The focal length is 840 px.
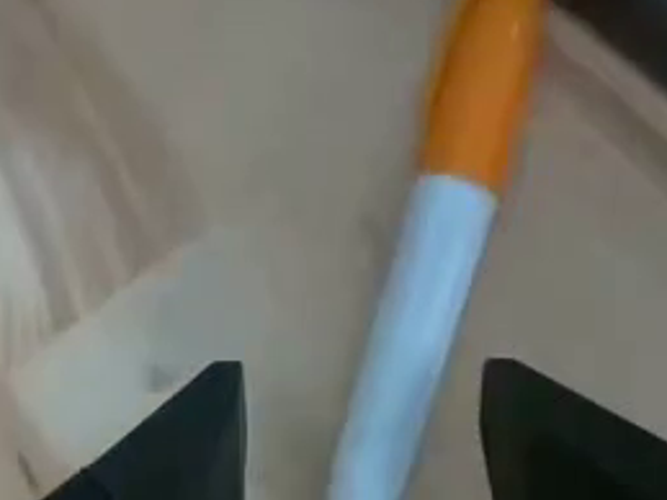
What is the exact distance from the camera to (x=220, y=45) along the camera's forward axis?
14.3cm

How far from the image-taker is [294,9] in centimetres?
14.3

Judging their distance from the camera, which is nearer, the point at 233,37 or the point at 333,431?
the point at 333,431

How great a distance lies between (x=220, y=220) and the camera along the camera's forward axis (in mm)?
134

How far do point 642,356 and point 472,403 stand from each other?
0.03 metres

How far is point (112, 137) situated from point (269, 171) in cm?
2.8

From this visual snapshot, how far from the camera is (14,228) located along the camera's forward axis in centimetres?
13.7

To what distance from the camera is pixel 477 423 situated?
0.12 m

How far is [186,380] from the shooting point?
12.7 cm

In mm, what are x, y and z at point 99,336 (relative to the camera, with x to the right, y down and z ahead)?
(-37, 14, 130)

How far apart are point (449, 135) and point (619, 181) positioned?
0.099 ft

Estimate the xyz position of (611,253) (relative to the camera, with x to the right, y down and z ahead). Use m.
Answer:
(0.041, 0.001, 0.127)

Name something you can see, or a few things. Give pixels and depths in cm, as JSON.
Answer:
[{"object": "slim orange-capped white marker", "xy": [428, 295], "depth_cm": 11.6}]

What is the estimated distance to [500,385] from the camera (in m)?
0.11

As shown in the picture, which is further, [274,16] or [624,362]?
[274,16]

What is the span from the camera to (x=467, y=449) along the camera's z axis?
0.12 m

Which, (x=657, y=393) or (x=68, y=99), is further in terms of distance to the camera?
(x=68, y=99)
